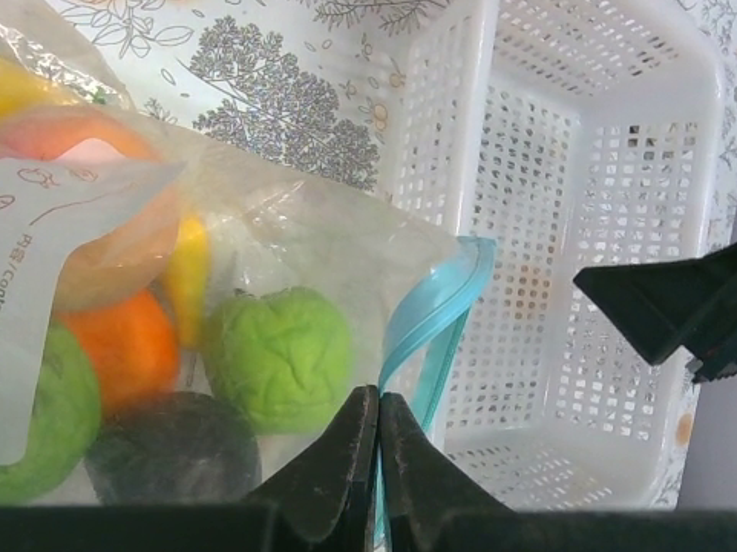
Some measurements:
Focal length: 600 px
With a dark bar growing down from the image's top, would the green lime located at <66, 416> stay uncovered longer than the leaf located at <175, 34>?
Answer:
yes
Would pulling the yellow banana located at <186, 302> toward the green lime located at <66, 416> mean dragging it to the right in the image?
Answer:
no
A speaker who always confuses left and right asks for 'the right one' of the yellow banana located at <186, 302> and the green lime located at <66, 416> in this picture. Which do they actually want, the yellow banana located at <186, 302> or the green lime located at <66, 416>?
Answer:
the green lime
